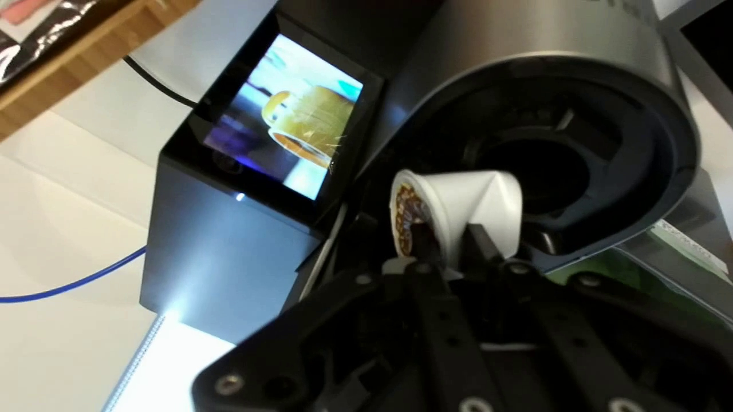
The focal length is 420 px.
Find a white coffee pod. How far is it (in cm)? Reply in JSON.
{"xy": [449, 201], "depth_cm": 16.2}
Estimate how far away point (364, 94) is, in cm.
25.4
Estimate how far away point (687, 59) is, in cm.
41.0
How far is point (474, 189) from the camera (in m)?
0.17
